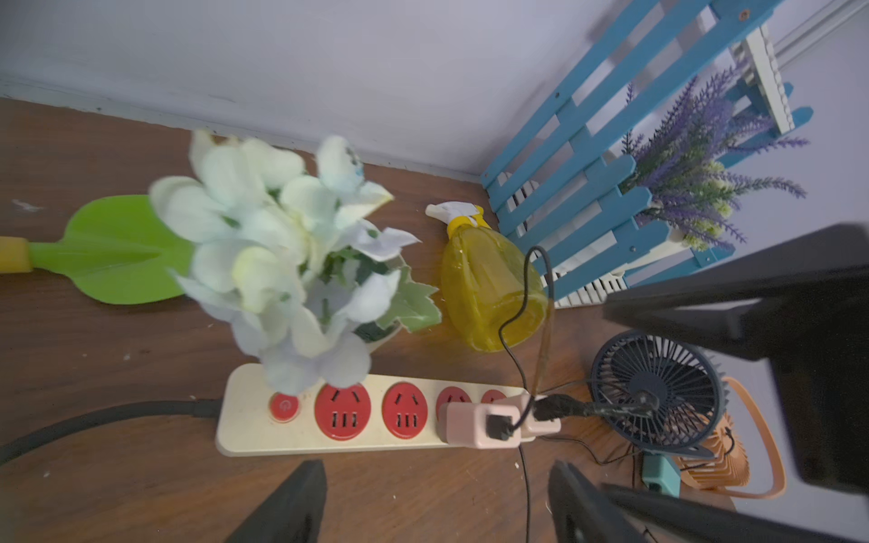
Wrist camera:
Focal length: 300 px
Would shifting the gripper to the right, as the camera sees it, shrink its sideways misalignment with the cream power strip?
Answer: no
An instruction says 'move ___ from the pink plug adapter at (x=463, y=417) to reach the red button at (x=282, y=404)' in the camera's view. Which word would make it wrong, left or right?
Answer: right
Putting the red button at (x=282, y=404) and the pink plug adapter in a lunchbox without changing their sideways order in the image, on which side does the pink plug adapter end up: right or left?
Answer: right
If a gradient fades the image to black at its top edge, which of the cream power strip or the yellow spray bottle at (x=481, y=266) would be dimmed more?
Answer: the yellow spray bottle
Suppose the yellow spray bottle at (x=481, y=266) were placed in the red button at (x=282, y=404)'s spot. Would it appear larger in the camera image than it does now?
Answer: yes
